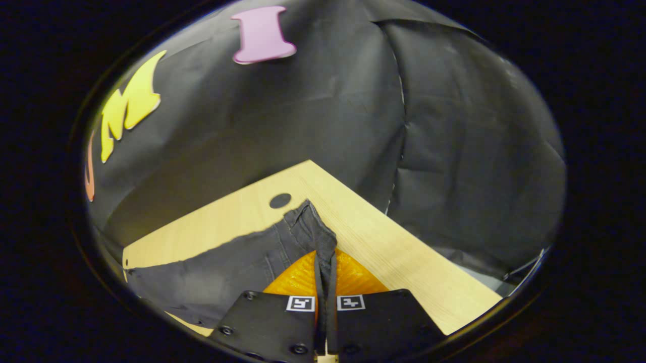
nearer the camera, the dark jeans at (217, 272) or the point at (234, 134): dark jeans at (217, 272)
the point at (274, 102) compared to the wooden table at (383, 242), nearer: wooden table at (383, 242)
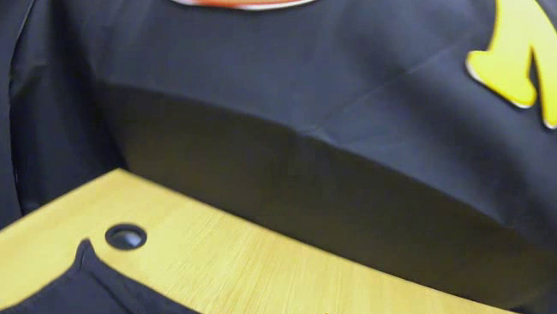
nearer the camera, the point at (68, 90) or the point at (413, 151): point at (413, 151)
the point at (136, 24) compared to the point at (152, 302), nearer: point at (152, 302)
